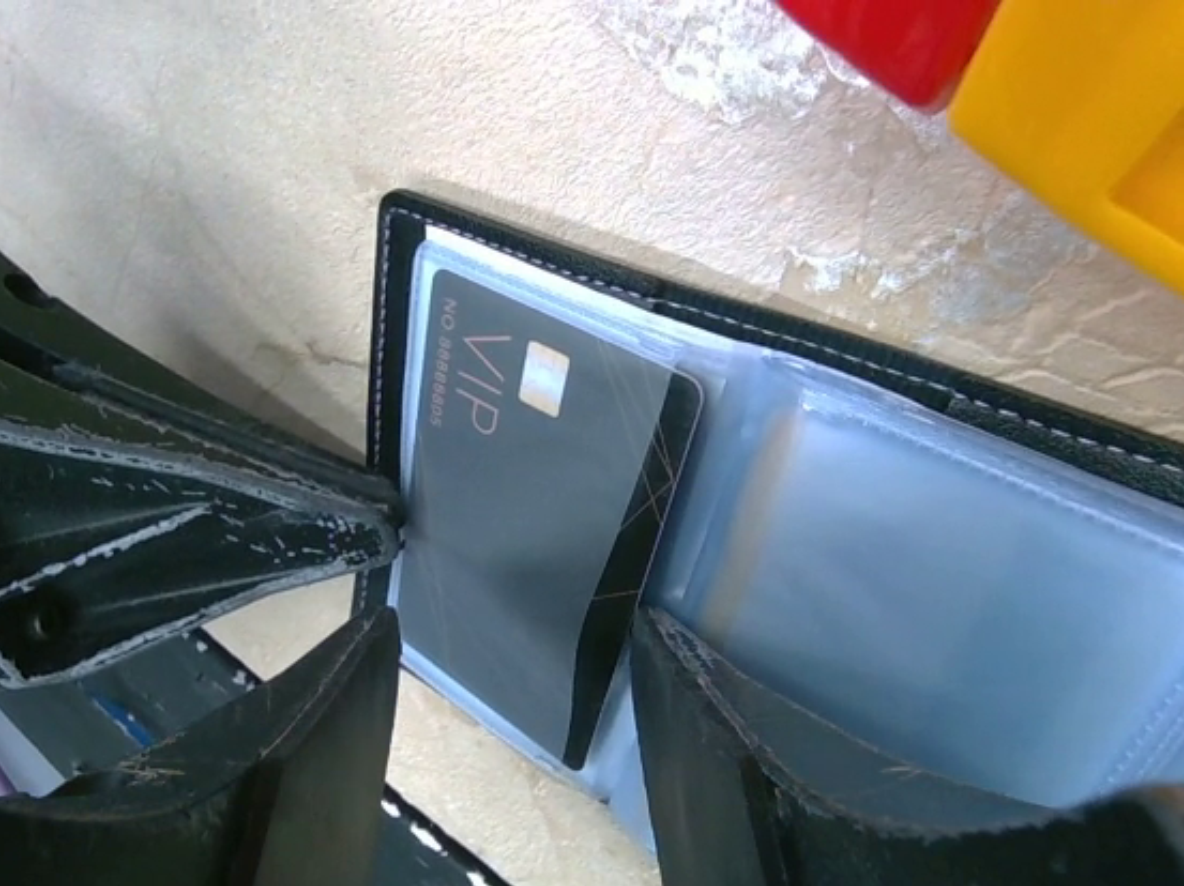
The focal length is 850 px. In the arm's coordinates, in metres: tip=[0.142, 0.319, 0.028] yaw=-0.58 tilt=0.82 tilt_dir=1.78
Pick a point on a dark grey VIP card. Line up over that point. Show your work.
Dark grey VIP card: pixel (551, 433)
Going straight down, the gripper lands at: (546, 607)
Error right in the image ≈ 0.002 m
Error up in the image ≈ 0.034 m
Image right, in the arm's axes = (cos(yaw), sin(yaw)) = (cos(-0.58), sin(-0.58)) = (0.836, -0.548)
Image up, in the arm's axes = (-sin(yaw), cos(yaw)) = (0.548, 0.836)
Move = error right * image right + error up * image up = 0.002 * (0.836, -0.548) + 0.034 * (0.548, 0.836) = (0.020, 0.027) m
Target = tip + move = (0.142, 0.319) + (0.020, 0.027) = (0.162, 0.346) m
Length of the move = sqrt(0.020^2 + 0.027^2) = 0.034 m
Lined up before the move (within 0.02 m)? 0.034 >= 0.02, so no
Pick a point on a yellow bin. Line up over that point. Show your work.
Yellow bin: pixel (1069, 97)
Going straight down, the gripper lands at: (546, 607)
Error right in the image ≈ 0.074 m
Error up in the image ≈ 0.076 m
Image right, in the arm's axes = (cos(yaw), sin(yaw)) = (cos(-0.58), sin(-0.58)) = (0.836, -0.548)
Image up, in the arm's axes = (-sin(yaw), cos(yaw)) = (0.548, 0.836)
Move = error right * image right + error up * image up = 0.074 * (0.836, -0.548) + 0.076 * (0.548, 0.836) = (0.104, 0.023) m
Target = tip + move = (0.142, 0.319) + (0.104, 0.023) = (0.246, 0.342) m
Length of the move = sqrt(0.104^2 + 0.023^2) = 0.107 m
Lined up before the move (within 0.02 m)? 0.107 >= 0.02, so no
